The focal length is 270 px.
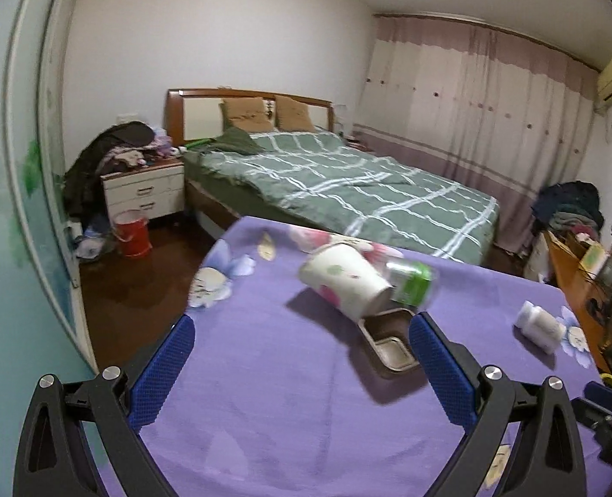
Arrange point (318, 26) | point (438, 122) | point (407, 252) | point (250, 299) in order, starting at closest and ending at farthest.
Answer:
point (250, 299) < point (407, 252) < point (318, 26) < point (438, 122)

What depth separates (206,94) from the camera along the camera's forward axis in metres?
1.773

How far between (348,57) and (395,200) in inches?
99.14

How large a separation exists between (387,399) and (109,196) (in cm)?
175.0

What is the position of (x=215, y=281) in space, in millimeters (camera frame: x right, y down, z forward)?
(-113, 41, 318)

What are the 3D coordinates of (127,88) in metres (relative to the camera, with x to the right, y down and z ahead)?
(-1.296, -1.165, 1.340)

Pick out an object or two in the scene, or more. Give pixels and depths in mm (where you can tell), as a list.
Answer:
- green-and-clear can-like container [413, 282]
- white paper cup [344, 279]: 262 mm
- white bottle [538, 327]
- small brown tray [389, 344]: 253 mm
- purple cloth [284, 391]: 193 mm
- bed [344, 185]: 1279 mm

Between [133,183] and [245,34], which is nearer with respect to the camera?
[133,183]

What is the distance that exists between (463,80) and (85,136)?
12.046 ft

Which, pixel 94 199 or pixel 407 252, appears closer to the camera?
pixel 407 252

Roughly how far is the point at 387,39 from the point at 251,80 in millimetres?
2054

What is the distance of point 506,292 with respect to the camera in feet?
1.097

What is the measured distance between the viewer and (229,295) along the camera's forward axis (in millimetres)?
280

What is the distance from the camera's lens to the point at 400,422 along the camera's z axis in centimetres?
17.5

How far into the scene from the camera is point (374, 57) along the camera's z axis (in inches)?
109.08

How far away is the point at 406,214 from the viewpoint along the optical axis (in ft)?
3.491

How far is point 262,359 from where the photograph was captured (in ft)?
0.716

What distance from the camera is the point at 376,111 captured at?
3.036 meters
